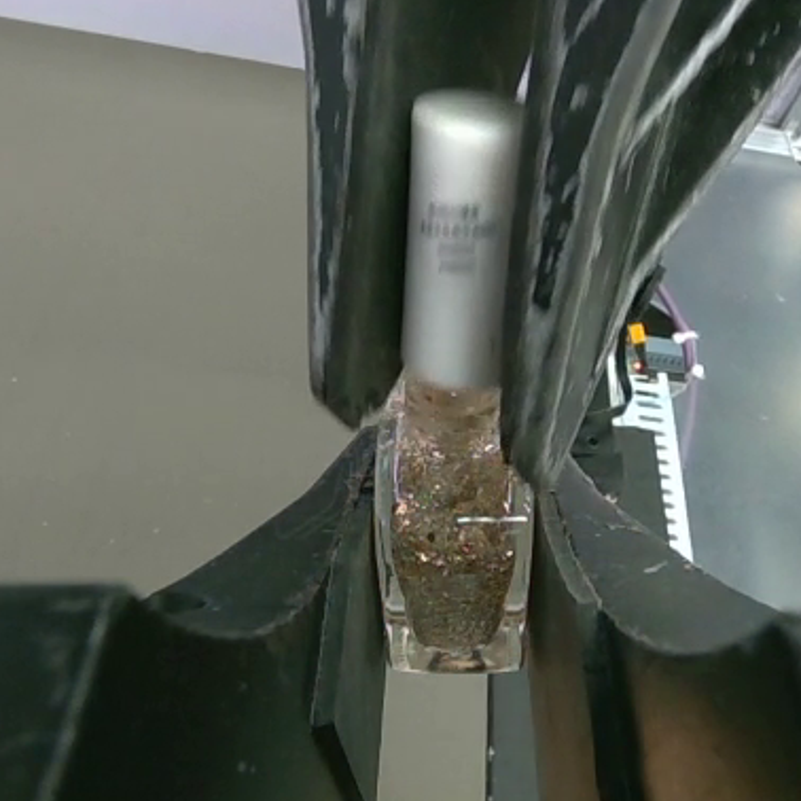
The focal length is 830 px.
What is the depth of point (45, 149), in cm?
62.9
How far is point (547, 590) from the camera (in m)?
0.10
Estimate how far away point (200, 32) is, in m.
0.73
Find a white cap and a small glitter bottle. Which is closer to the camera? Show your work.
White cap: pixel (467, 132), depth: about 7.8 cm
Small glitter bottle: pixel (452, 507), depth: about 10.3 cm
Compare the depths: 7.8 < 10.3
Closer to the camera: white cap
